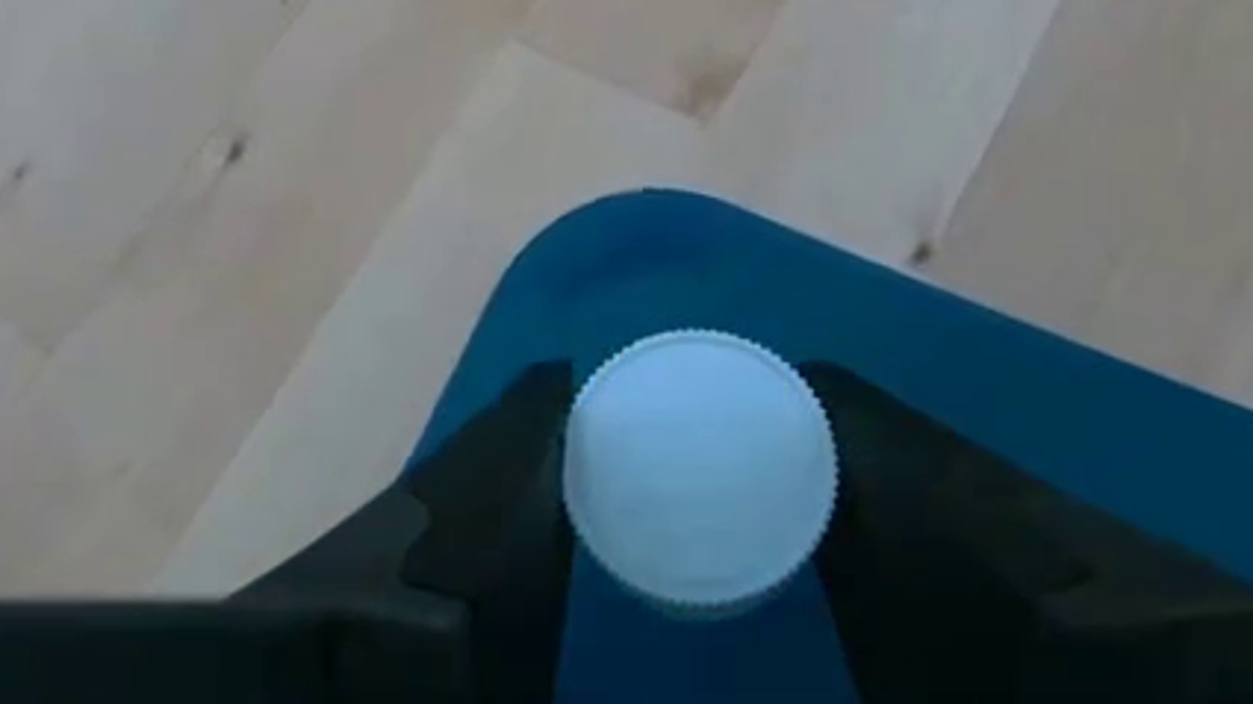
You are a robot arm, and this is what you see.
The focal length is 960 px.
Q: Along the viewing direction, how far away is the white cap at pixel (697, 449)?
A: Its depth is about 3.4 inches.
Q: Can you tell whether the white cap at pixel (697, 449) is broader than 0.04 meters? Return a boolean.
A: false
